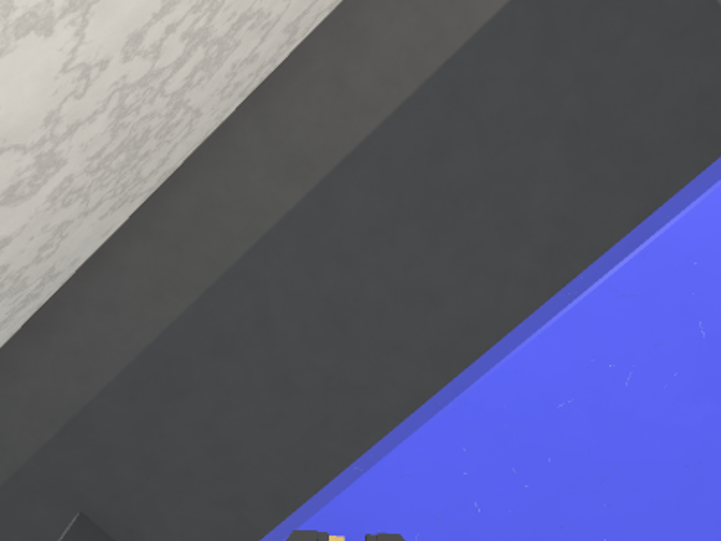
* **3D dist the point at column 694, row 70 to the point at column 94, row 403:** 124.9cm
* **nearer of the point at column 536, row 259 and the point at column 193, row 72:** the point at column 193, row 72
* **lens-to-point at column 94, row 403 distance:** 108.4cm
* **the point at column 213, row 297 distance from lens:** 106.0cm
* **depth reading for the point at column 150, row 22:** 45.3cm
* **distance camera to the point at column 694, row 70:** 103.9cm
